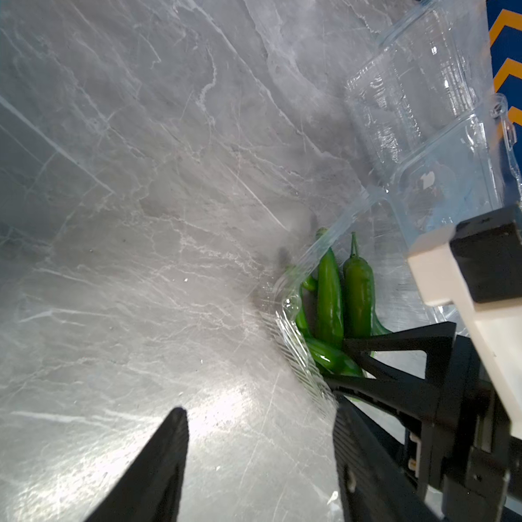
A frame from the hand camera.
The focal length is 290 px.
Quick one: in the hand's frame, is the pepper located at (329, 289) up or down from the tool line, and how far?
Down 38 mm

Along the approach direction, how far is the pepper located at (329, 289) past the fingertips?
Around 134 mm

